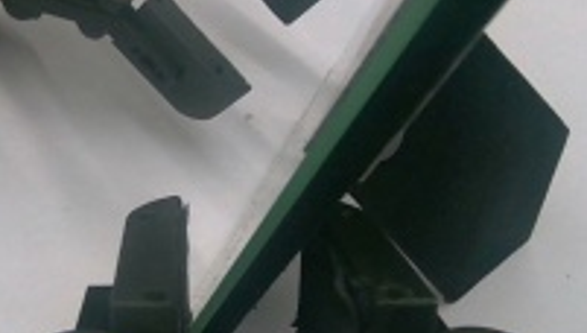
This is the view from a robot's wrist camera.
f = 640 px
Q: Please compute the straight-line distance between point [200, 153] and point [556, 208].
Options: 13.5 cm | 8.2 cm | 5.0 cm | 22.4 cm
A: 13.5 cm
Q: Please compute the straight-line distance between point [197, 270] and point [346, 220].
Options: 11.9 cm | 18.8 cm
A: 11.9 cm
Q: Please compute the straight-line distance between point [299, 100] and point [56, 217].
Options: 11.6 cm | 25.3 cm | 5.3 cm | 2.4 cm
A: 11.6 cm
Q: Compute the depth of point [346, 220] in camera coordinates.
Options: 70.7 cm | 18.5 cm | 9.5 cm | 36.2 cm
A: 9.5 cm
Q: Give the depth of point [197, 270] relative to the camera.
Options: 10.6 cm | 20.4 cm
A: 20.4 cm
